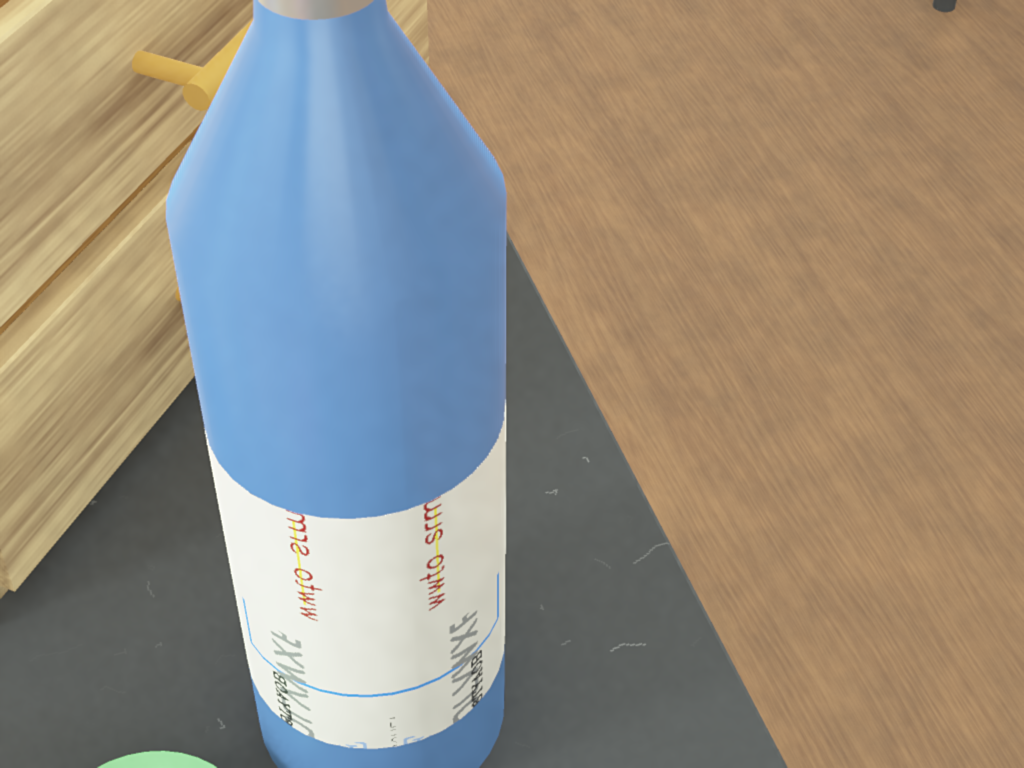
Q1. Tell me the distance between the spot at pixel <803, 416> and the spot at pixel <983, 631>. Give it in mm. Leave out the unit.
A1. 274

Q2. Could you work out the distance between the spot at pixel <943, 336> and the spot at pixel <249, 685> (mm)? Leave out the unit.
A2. 1153

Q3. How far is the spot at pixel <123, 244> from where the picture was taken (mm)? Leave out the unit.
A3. 604

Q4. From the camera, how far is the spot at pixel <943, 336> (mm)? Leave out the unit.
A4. 1611

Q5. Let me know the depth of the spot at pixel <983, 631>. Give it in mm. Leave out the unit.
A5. 1359

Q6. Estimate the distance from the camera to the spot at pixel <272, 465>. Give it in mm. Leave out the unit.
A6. 439

